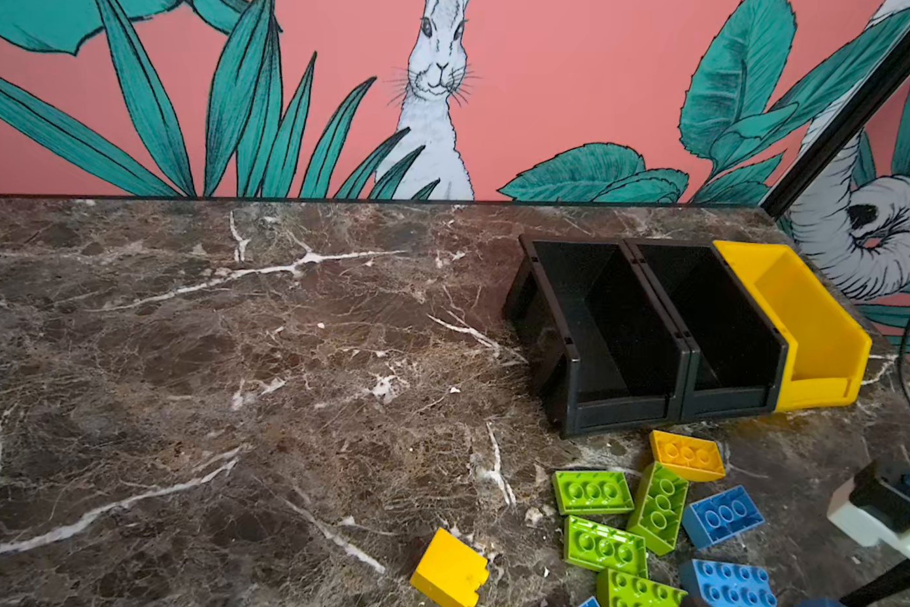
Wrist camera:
Q: Does the yellow studded plastic brick seen at (x=453, y=573) appear to the left or to the right of the yellow bin seen at (x=827, y=353) in the frame?
A: Left.
Q: Express, in the camera's frame, the shift needed to bring the green lego seen at (x=601, y=547) to the location of the yellow bin seen at (x=827, y=353): left/right, up/down, forward/back. Give it in meters.
A: 0.300 metres right, 0.147 metres up, 0.140 metres forward.
Q: To land on the yellow bin seen at (x=827, y=353), should the yellow studded plastic brick seen at (x=453, y=573) move up or down on screen?
A: Up.
Q: Robot gripper fingers open to 0.02 metres: is the yellow studded plastic brick seen at (x=453, y=573) narrow enough to fit between them?
A: No.
